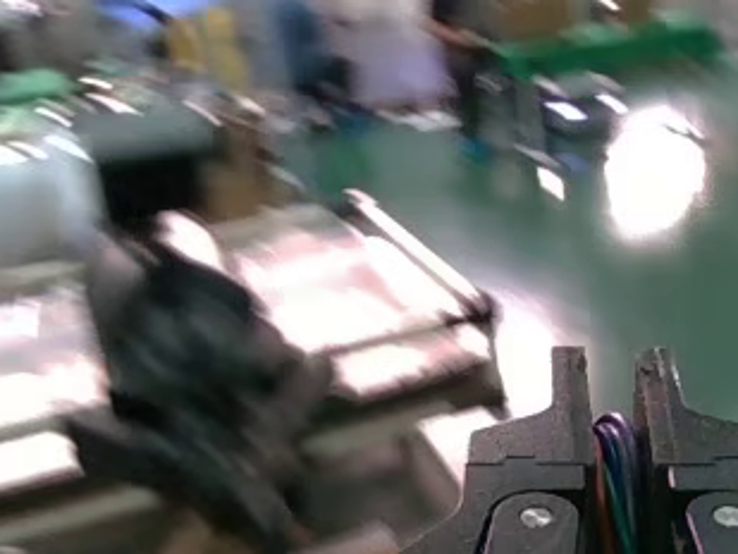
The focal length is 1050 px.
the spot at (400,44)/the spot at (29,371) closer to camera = the spot at (29,371)
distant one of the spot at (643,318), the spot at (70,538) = the spot at (643,318)
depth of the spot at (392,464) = 5.8 feet
